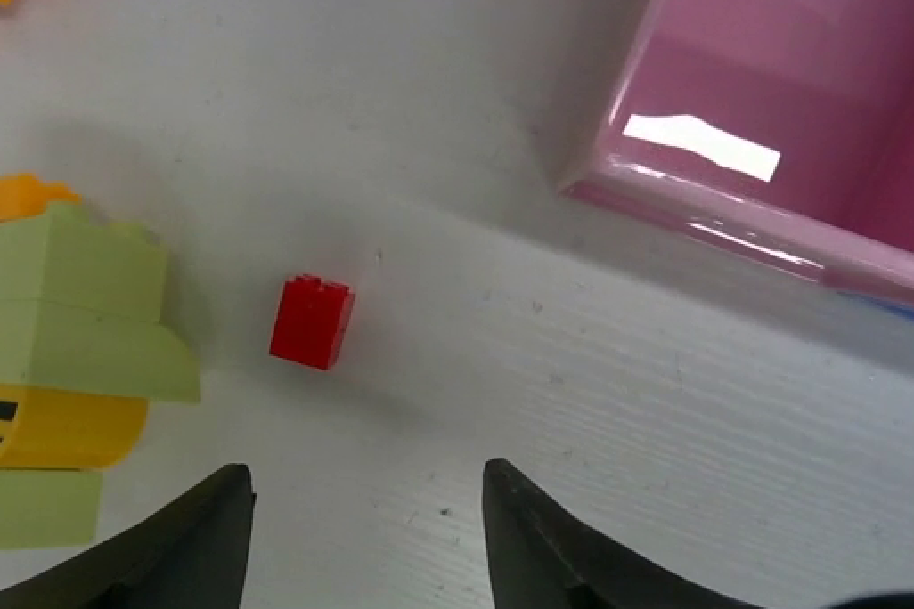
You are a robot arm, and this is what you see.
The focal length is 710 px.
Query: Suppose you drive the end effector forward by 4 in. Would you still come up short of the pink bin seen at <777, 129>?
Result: No.
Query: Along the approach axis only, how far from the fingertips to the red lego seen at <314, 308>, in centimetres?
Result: Estimated 4.9 cm.
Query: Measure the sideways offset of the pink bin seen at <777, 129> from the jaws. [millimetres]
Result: It's 97 mm right.
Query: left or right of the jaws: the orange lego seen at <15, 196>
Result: Going by the photo, left.
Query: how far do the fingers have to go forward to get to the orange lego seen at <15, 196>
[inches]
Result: That'd be 2.3 in.
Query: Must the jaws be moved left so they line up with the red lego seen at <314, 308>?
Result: Yes.
